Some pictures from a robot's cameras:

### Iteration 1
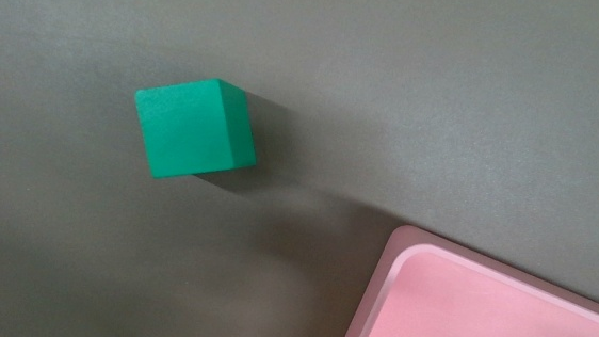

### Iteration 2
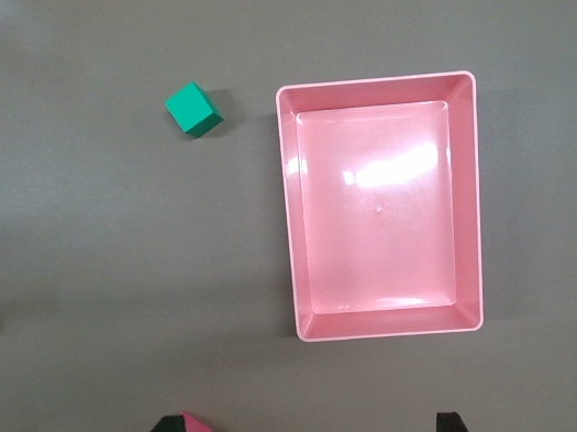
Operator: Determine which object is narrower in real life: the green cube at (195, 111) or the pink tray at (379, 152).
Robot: The green cube
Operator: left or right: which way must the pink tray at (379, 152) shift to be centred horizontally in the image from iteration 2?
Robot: Left
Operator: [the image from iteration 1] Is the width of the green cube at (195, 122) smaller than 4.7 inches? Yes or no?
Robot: Yes
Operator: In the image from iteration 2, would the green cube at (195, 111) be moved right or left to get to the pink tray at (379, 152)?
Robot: Right
